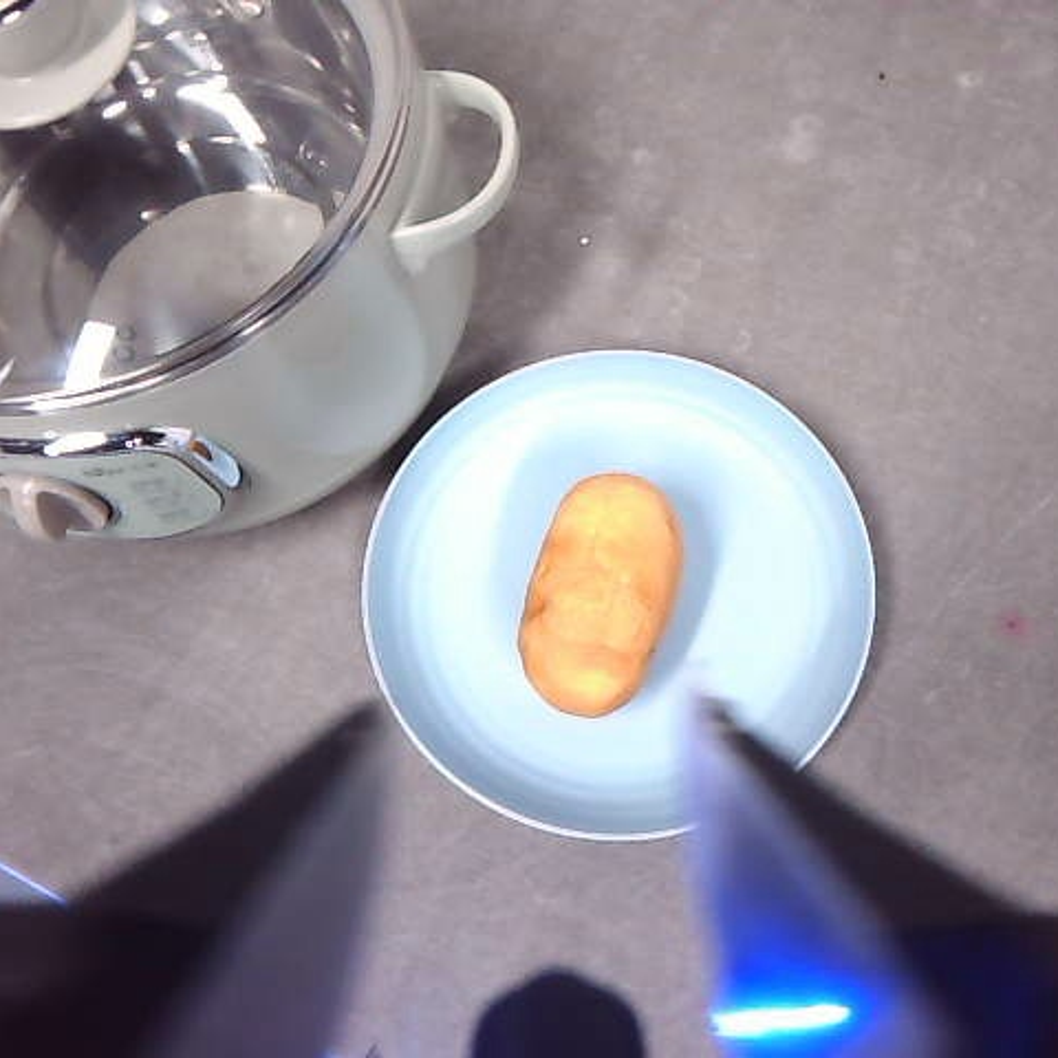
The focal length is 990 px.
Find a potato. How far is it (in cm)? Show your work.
Location: (605, 578)
Endpoints: (562, 710), (640, 478)
Apparent size = √((640 - 562)² + (710 - 478)²) = 245 px
Actual size ≈ 9.1 cm
Depth = focal length · actual size / apparent size = 990 · 9.1 / 245 = 36.8 cm
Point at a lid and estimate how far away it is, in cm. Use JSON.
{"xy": [80, 188], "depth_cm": 45.2}
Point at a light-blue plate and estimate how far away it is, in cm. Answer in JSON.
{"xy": [772, 618], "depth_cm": 40.1}
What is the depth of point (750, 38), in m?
0.51
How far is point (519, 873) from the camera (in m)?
0.38
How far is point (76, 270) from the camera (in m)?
0.46
